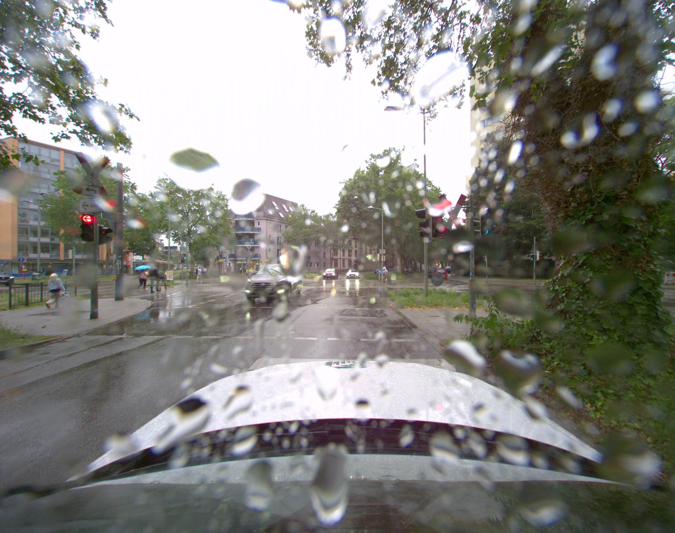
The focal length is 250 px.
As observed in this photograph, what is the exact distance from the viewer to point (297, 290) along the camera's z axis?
45.0 ft

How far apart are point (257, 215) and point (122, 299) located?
4321 centimetres

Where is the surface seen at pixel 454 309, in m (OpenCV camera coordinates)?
(3.90, 1.53, 8.76)

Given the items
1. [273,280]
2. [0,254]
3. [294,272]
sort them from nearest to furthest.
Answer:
[273,280], [294,272], [0,254]

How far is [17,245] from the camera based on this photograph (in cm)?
4144

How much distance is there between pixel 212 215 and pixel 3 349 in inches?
1442

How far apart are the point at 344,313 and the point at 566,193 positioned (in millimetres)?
32616

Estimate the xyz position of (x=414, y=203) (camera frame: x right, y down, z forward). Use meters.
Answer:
(2.08, -1.73, 7.23)

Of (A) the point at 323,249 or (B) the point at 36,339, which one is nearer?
(B) the point at 36,339

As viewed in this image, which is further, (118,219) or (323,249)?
(323,249)

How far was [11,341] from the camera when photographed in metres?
5.10

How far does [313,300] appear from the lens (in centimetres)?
1085

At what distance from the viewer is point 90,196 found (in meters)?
7.67

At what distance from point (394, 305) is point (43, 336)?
31.3ft

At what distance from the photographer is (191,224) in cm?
4032

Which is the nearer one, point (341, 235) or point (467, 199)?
point (467, 199)

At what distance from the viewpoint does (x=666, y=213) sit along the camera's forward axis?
21.0 metres

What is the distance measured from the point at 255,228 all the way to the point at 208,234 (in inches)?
747

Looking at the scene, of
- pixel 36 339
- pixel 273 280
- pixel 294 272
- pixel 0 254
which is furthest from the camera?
pixel 0 254

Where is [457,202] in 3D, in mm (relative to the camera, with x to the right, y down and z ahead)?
(3205, -1722, 7049)

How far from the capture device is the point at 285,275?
11.1 metres

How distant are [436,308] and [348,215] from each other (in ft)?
84.9

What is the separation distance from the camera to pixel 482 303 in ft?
31.5
